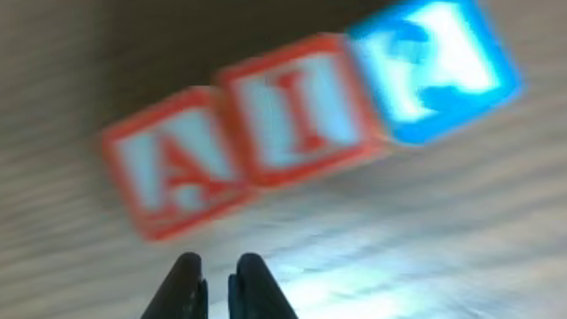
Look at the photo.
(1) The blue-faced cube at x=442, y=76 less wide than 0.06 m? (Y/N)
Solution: Y
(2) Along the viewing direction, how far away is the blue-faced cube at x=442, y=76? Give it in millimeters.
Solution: 124
